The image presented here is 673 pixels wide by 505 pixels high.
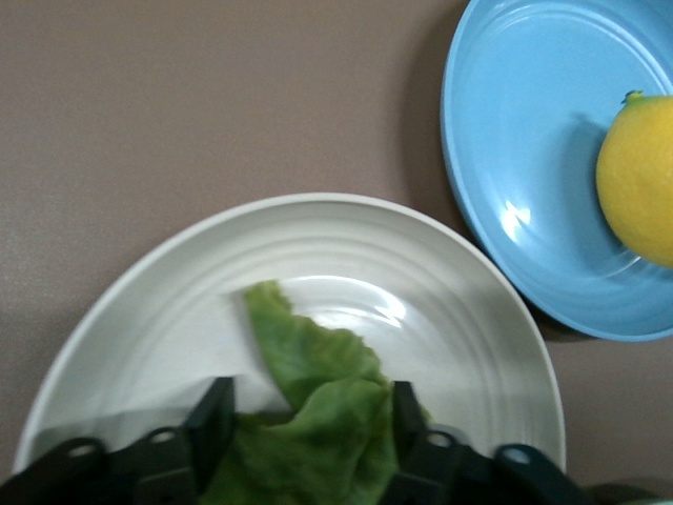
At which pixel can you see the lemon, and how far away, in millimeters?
(640,179), 181 millimeters

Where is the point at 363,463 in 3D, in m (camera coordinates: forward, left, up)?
(0.144, -0.008, -0.073)

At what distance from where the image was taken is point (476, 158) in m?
0.193

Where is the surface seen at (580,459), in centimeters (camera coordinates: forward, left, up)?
(20.2, -12.1, -10.1)

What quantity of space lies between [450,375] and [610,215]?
11.6 centimetres

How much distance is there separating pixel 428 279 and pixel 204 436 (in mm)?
100

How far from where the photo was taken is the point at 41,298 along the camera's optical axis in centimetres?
14.3

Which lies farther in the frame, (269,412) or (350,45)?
(350,45)

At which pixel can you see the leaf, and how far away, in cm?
(315,363), 14.7 cm

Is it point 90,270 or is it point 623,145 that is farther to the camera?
point 623,145

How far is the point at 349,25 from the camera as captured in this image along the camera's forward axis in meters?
0.187

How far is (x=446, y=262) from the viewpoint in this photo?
164 mm

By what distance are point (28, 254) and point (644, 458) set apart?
30.0 centimetres

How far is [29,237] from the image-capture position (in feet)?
0.473

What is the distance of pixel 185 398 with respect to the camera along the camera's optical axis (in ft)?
0.477

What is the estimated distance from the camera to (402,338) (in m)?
0.169

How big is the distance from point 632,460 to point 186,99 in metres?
0.278

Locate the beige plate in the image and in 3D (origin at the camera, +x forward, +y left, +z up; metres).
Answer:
(443, 275), at (0.166, -0.042, -0.007)

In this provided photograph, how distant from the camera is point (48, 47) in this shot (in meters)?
0.151

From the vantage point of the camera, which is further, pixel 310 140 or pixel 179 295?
pixel 310 140
